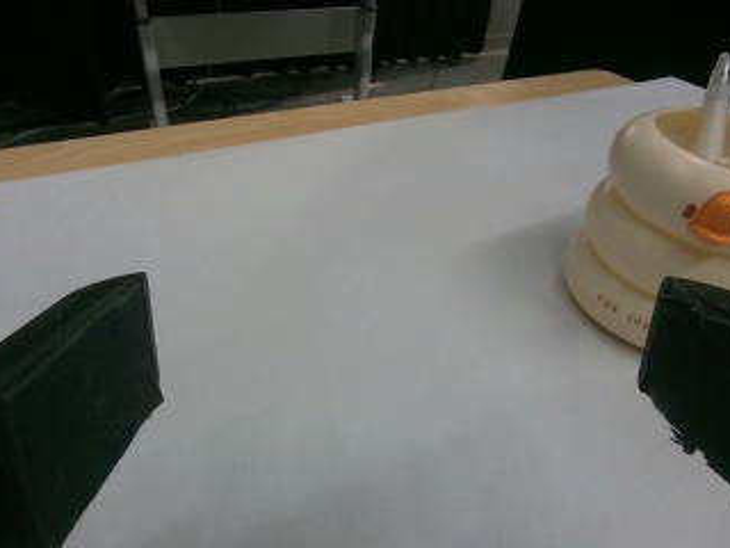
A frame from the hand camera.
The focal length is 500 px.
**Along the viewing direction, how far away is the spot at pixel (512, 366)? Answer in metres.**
0.242

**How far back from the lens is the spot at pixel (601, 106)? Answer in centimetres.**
52.6

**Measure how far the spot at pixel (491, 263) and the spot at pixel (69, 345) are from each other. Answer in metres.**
0.268

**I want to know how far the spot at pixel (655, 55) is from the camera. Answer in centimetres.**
106.4

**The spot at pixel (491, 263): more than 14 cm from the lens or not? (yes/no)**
Yes.

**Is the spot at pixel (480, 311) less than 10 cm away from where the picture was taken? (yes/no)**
No.

